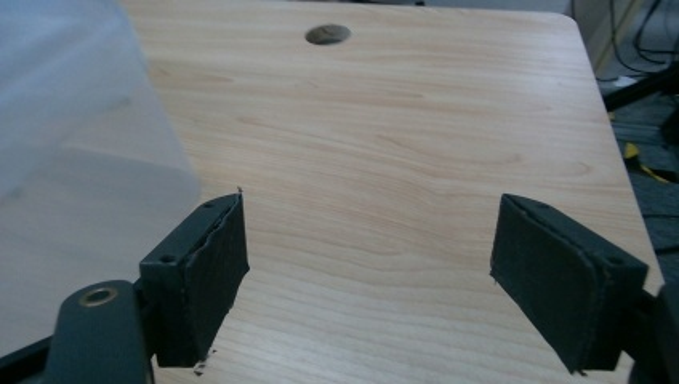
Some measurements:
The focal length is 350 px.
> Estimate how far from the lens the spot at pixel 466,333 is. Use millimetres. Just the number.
162
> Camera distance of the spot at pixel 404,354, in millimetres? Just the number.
158
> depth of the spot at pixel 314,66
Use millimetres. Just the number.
332
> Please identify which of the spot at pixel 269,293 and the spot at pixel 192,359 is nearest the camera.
spot at pixel 192,359
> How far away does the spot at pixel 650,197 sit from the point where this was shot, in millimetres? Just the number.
959
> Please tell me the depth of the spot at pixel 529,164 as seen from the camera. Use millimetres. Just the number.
228
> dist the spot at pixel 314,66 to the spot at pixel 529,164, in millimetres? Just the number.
208
